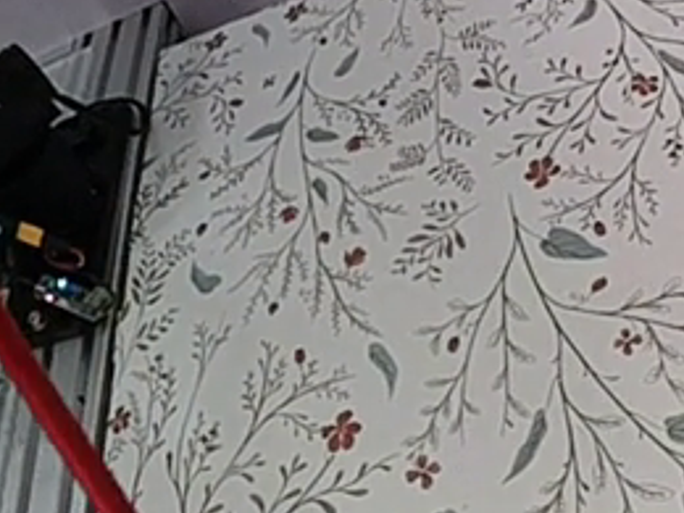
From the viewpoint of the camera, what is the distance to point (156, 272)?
0.512 metres

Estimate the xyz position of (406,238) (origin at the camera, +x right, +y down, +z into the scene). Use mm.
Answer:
(33, -9, 453)

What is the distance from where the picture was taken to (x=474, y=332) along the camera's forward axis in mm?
405

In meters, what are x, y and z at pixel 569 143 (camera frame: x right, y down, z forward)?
(0.117, -0.057, 0.448)

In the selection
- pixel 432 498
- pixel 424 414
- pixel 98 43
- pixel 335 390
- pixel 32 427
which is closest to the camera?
pixel 432 498

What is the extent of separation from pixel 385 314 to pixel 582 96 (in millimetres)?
160

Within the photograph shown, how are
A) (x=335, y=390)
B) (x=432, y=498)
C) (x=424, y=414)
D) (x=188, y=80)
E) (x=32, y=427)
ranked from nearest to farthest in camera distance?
(x=432, y=498), (x=424, y=414), (x=335, y=390), (x=32, y=427), (x=188, y=80)

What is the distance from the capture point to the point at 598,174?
42.9cm

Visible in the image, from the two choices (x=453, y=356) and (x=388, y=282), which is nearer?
(x=453, y=356)

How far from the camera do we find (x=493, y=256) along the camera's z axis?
42.7 centimetres

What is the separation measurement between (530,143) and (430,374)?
5.44 inches

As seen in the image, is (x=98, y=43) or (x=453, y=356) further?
(x=98, y=43)

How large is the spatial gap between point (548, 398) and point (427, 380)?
0.057 metres

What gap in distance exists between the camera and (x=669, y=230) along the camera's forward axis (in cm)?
39.5

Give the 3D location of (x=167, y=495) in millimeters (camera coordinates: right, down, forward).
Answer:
(-83, 116, 417)

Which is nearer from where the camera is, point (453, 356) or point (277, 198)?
point (453, 356)

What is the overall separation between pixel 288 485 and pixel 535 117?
0.751 ft

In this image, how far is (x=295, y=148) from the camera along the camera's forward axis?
1.733 feet

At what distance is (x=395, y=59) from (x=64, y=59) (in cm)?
31.8

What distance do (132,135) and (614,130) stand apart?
0.323 metres

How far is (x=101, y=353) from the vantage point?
49.4 centimetres

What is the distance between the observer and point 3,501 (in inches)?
17.90

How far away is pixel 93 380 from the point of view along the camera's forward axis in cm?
48.5
